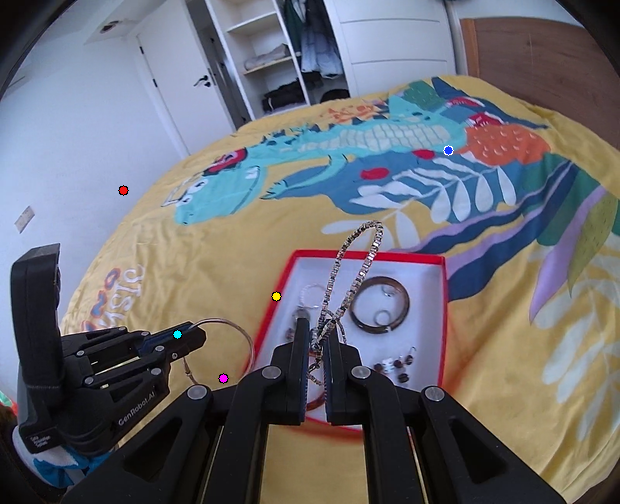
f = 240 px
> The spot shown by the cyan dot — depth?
about 158 mm
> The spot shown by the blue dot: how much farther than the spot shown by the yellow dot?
about 163 mm
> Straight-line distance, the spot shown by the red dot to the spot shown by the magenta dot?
about 2042 mm
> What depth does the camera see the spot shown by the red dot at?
about 1444 mm
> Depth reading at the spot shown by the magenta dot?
about 268 mm
